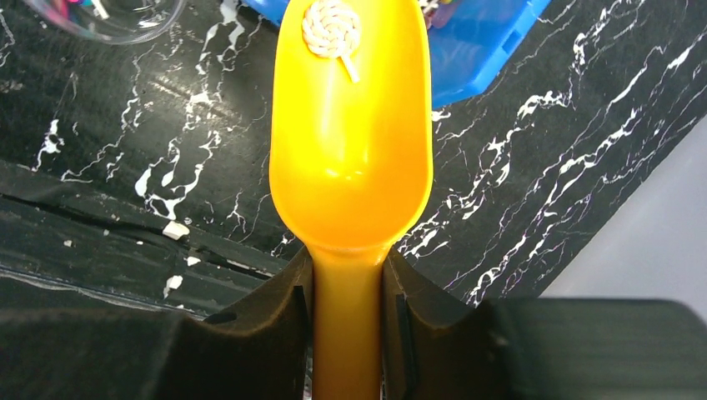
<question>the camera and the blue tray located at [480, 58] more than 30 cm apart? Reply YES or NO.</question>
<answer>NO</answer>
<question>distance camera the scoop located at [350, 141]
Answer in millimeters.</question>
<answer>149 mm</answer>
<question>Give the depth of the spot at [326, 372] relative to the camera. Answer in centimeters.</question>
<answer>11.4 cm</answer>
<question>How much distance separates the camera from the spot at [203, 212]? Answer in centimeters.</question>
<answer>31.8 cm</answer>
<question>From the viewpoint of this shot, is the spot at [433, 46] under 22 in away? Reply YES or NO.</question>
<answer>YES</answer>
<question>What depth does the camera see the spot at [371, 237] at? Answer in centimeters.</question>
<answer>12.1 cm</answer>
